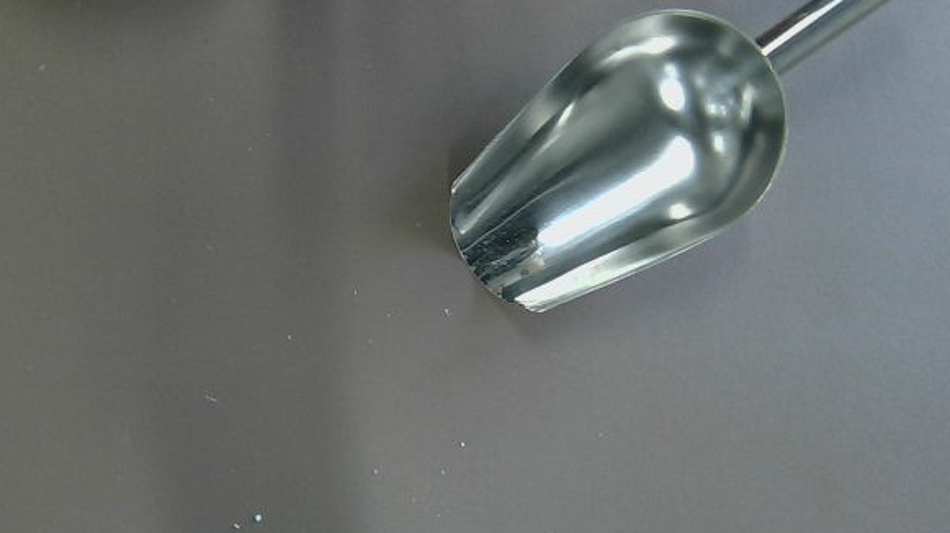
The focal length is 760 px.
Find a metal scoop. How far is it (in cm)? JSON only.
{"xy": [623, 161], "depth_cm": 32.6}
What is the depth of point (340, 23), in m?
0.355
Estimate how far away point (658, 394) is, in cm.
35.6
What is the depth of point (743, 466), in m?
0.356
